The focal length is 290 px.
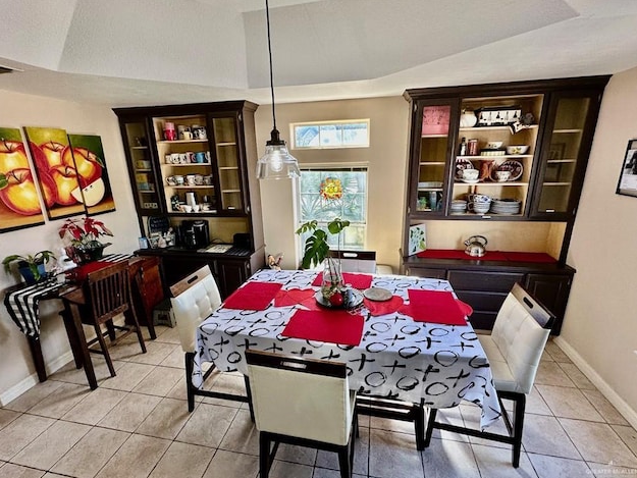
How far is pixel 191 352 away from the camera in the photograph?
2.03m

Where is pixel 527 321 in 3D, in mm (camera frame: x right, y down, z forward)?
(1176, 466, 1645)

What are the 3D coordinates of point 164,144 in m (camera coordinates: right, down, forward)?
(-1.76, -1.08, 3.35)

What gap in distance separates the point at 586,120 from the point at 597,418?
2311mm

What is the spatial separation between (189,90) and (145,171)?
4.60 ft

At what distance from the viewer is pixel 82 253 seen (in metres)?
2.65

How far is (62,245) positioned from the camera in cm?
268

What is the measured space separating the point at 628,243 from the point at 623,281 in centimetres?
28

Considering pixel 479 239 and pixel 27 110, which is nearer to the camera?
pixel 27 110

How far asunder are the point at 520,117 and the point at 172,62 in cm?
293

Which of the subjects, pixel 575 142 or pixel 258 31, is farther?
pixel 575 142

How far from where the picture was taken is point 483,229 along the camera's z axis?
3.16 meters

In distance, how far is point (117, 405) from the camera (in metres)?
2.20

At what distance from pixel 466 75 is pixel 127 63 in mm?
2458

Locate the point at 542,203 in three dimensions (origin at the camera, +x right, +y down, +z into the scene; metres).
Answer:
(2.10, -0.33, 2.75)

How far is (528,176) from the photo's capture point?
273cm

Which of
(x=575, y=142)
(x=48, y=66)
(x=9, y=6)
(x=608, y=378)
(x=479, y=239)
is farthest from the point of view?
(x=479, y=239)

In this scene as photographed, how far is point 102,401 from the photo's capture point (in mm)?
2243

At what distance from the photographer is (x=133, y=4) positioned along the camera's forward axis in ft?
5.70

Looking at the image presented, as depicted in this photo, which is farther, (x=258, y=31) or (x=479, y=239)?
(x=479, y=239)

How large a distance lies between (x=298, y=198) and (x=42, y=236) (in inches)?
94.7

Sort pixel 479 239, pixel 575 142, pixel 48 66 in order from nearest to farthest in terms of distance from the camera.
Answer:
pixel 48 66 < pixel 575 142 < pixel 479 239

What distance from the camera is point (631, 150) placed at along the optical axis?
2.08m
